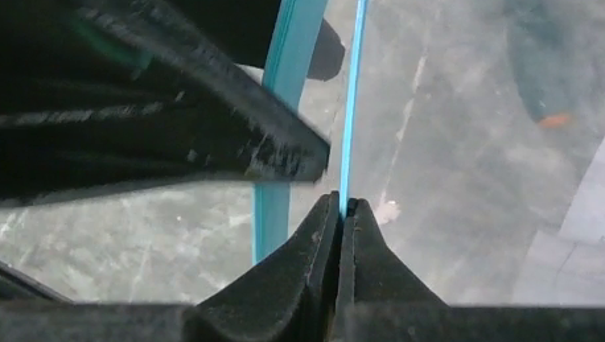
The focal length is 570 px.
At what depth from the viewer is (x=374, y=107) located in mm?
310

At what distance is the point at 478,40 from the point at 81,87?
0.22 metres

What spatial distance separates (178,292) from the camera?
0.37m

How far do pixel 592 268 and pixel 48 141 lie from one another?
23.4 centimetres

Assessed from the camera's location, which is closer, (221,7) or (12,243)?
(221,7)

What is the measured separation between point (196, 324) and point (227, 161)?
0.10 m

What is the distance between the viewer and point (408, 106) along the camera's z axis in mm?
301

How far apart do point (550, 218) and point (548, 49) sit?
83 mm

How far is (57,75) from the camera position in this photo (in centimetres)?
11.8

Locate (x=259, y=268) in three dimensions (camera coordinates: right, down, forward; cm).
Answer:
(-0.7, 1.6, 9.7)

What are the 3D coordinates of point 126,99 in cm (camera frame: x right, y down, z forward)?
(-3.5, -1.5, 12.0)

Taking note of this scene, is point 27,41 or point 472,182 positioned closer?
point 27,41

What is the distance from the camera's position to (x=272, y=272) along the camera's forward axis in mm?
94

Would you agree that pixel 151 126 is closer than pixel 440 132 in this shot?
Yes

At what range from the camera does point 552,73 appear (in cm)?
26.7

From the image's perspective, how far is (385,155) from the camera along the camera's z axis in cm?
30.6

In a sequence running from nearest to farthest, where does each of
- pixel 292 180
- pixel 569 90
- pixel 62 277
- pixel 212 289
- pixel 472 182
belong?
pixel 292 180 → pixel 569 90 → pixel 472 182 → pixel 212 289 → pixel 62 277

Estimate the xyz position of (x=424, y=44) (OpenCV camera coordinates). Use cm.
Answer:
(6.5, -6.8, 29.8)

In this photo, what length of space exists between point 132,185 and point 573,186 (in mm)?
210

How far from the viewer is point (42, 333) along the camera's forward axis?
34 mm

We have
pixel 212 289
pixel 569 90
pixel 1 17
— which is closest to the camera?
pixel 1 17

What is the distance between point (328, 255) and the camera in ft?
0.34

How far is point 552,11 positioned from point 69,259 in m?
0.34
